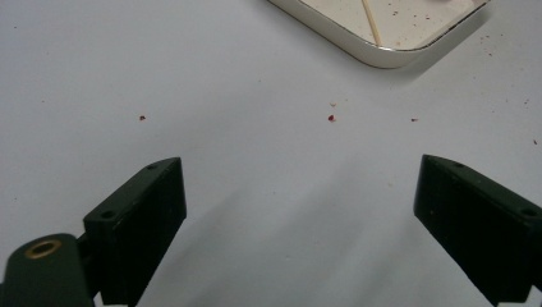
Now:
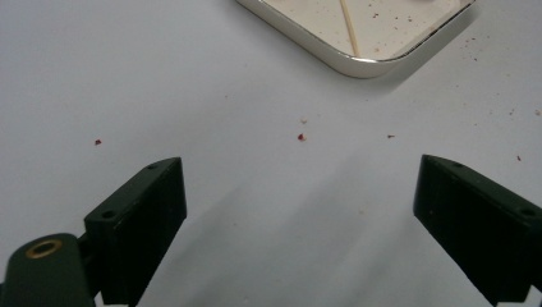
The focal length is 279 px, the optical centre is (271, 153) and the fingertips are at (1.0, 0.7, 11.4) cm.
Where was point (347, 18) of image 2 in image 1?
[369, 15]
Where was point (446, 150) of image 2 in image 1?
[466, 133]
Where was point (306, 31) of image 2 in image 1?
[331, 21]
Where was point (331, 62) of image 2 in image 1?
[355, 52]
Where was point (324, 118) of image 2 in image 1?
[350, 103]
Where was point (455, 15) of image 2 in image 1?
[472, 13]
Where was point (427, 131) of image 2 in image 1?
[448, 116]
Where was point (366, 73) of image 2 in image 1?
[388, 63]
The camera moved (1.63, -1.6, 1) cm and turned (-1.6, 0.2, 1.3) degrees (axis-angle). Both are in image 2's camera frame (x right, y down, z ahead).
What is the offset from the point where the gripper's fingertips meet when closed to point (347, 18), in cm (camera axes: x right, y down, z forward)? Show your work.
In image 1: (369, 15)
Lens distortion: small
Corrected for the turn = (369, 15) rotated by (1.6, -0.2, -1.3) degrees = (366, 3)
Shift in x = 366 - 347 = 19 px
Pixels from centre = 366 - 271 = 95 px
Depth = (focal length · move right - pixels from centre · move ahead) / shift = (279 · 1.63 - 95 · 1) / 19 = (454.77 - 95) / 19 = 359.77 / 19 = 18.9 cm
Right of the camera ≈ 5.2 cm
Down from the camera ≈ -9.3 cm
From the fingertips = (right, down, depth) - fingertips = (5.2, -9.3, 18.9) - (1.0, 0.7, 11.4) = (4.2, -10.0, 7.5) cm
Between the fingers? no
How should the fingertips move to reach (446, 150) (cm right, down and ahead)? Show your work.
In image 1: (466, 133)
Lens distortion: small
Corrected for the turn = (466, 133) rotated by (1.6, -0.2, -1.3) degrees = (464, 121)
Shift in y = 121 - 150 = -29 px
Pixels from centre = 121 - 153 = -32 px
Depth = (focal length · move down - pixels from centre · move ahead) / shift = (279 · (-1.6) - (-32) · 1) / (-29) = (-446.4 - (-32)) / (-29) = -414.4 / (-29) = 14.3 cm
Right of the camera = (x - centre x) · depth / focal length = (446 - 271) · 14.3 / 279 = 9.0 cm
Down from the camera = (y - centre y) · depth / focal length = (150 - 153) · 14.3 / 279 = -0.2 cm
From the fingertips = (right, down, depth) - fingertips = (9.0, -0.2, 14.3) - (1.0, 0.7, 11.4) = (8.0, -0.9, 2.9) cm
Between the fingers? no
